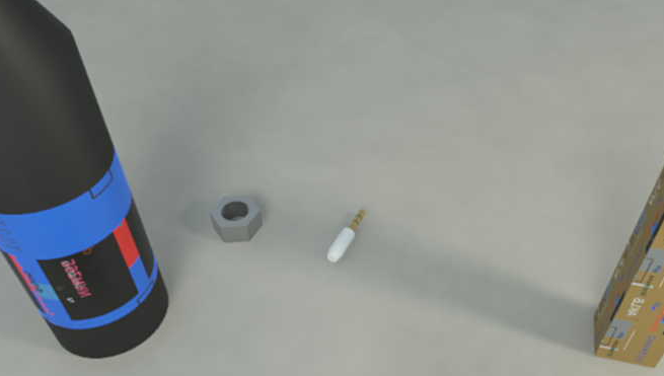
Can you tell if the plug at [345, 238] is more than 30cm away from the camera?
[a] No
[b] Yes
b
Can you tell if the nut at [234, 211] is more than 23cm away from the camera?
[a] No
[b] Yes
b
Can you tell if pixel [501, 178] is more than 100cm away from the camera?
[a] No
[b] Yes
a
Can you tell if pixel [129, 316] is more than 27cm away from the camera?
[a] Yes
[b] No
a
